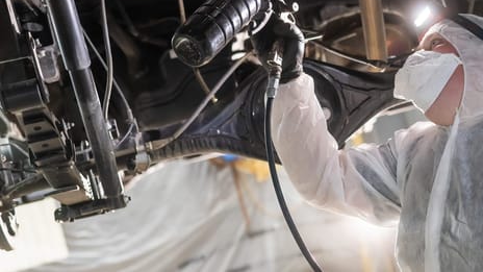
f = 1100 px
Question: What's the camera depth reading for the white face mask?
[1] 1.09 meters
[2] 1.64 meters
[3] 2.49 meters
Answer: [3] 2.49 meters

